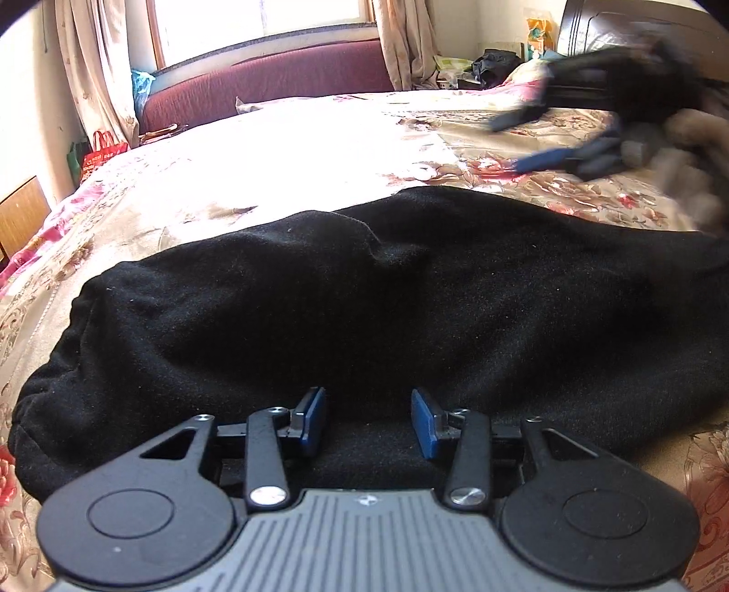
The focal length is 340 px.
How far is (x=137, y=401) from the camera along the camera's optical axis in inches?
5.73

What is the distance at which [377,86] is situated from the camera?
1.82 meters

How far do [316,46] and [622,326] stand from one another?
2.38 meters

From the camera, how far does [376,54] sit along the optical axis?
1.70 m

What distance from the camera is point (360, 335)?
0.18m

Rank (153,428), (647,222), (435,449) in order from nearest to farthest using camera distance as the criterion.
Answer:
(435,449)
(153,428)
(647,222)

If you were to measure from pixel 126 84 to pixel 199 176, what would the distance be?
2.04 metres

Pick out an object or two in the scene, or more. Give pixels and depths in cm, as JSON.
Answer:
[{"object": "black pants", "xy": [387, 309], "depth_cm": 18.5}]

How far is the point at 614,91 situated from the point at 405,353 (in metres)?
0.24

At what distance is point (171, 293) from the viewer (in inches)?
7.74

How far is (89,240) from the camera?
342mm

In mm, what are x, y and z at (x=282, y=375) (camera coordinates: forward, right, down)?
(170, -43, 30)

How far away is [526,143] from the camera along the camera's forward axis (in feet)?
1.72

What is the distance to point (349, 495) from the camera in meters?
0.06

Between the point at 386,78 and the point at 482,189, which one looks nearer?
the point at 482,189

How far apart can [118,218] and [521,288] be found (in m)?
0.49

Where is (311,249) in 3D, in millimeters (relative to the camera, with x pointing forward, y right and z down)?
(196, -32, -39)

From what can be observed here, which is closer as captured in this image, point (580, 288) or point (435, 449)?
point (435, 449)
